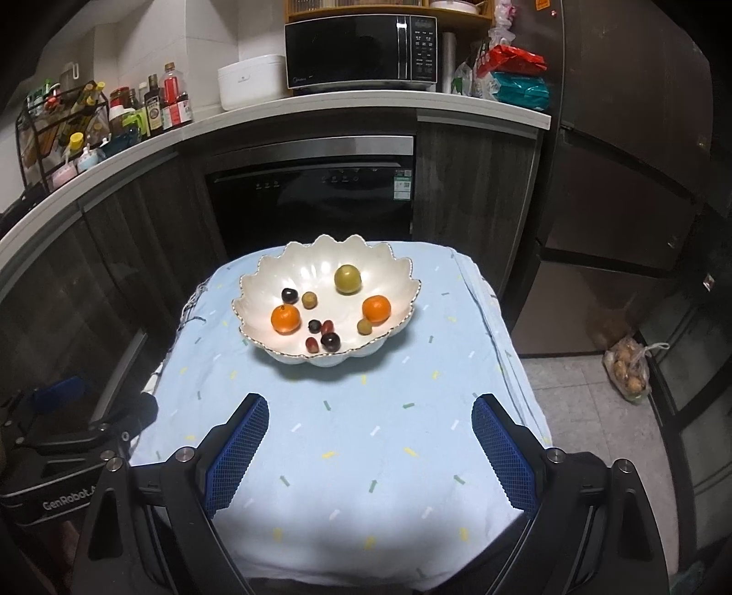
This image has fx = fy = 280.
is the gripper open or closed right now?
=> it's open
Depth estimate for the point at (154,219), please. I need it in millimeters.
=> 512
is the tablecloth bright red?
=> no, it's light blue
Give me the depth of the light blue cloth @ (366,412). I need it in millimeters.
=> 331
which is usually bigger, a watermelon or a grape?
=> a watermelon
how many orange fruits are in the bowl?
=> there are two orange fruits in the bowl.
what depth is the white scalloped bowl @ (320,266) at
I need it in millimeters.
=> 512
